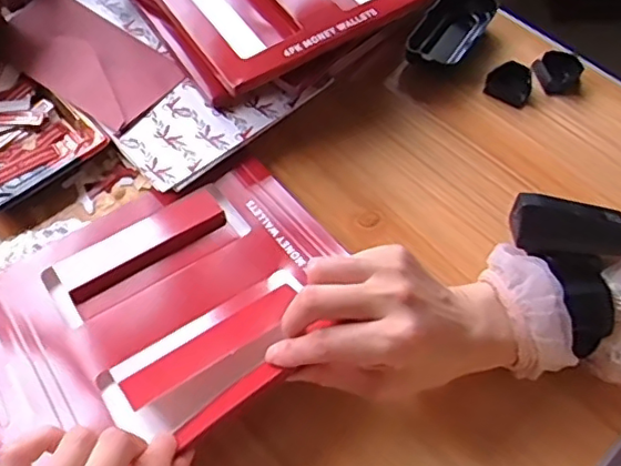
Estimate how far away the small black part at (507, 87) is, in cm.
57.7
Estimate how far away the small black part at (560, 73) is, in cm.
58.4
